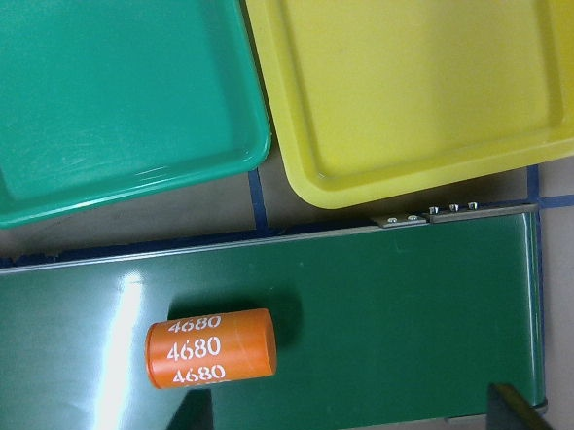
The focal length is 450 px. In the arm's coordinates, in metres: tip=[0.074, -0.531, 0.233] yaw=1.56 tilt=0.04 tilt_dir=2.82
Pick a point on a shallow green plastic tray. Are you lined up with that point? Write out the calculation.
Shallow green plastic tray: pixel (130, 99)
Spot straight below the gripper: (327, 296)
Offset right in the picture ≈ -0.157 m
Offset up in the picture ≈ 0.155 m
Picture right, in the arm's axes = (cos(yaw), sin(yaw)) = (cos(1.56), sin(1.56)) = (0.011, 1.000)
Picture up, in the arm's axes = (-sin(yaw), cos(yaw)) = (-1.000, 0.011)
Move = offset right × picture right + offset up × picture up = -0.157 × (0.011, 1.000) + 0.155 × (-1.000, 0.011) = (-0.157, -0.155) m
New position = tip + move = (0.074, -0.531) + (-0.157, -0.155) = (-0.083, -0.686) m
Distance to move = √((-0.157)² + (-0.155)²) = 0.221 m
Lined up (within 0.02 m)? 0.221 ≥ 0.02, so no
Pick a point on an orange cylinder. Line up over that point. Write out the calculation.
Orange cylinder: pixel (208, 349)
Spot straight below the gripper: (327, 296)
Offset right in the picture ≈ -0.081 m
Offset up in the picture ≈ -0.029 m
Picture right, in the arm's axes = (cos(yaw), sin(yaw)) = (cos(1.56), sin(1.56)) = (0.011, 1.000)
Picture up, in the arm's axes = (-sin(yaw), cos(yaw)) = (-1.000, 0.011)
Move = offset right × picture right + offset up × picture up = -0.081 × (0.011, 1.000) + (-0.029) × (-1.000, 0.011) = (0.028, -0.081) m
New position = tip + move = (0.074, -0.531) + (0.028, -0.081) = (0.102, -0.612) m
Distance to move = √(0.028² + (-0.081)²) = 0.086 m
Already lined up (within 0.02 m)? 0.086 ≥ 0.02, so no
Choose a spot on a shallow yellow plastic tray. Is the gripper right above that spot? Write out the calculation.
Shallow yellow plastic tray: pixel (396, 97)
Spot straight below the gripper: (327, 296)
Offset right in the picture ≈ 0.061 m
Offset up in the picture ≈ 0.153 m
Picture right, in the arm's axes = (cos(yaw), sin(yaw)) = (cos(1.56), sin(1.56)) = (0.011, 1.000)
Picture up, in the arm's axes = (-sin(yaw), cos(yaw)) = (-1.000, 0.011)
Move = offset right × picture right + offset up × picture up = 0.061 × (0.011, 1.000) + 0.153 × (-1.000, 0.011) = (-0.152, 0.063) m
New position = tip + move = (0.074, -0.531) + (-0.152, 0.063) = (-0.078, -0.468) m
Distance to move = √((-0.152)² + 0.063²) = 0.165 m
Lined up (within 0.02 m)? 0.165 ≥ 0.02, so no
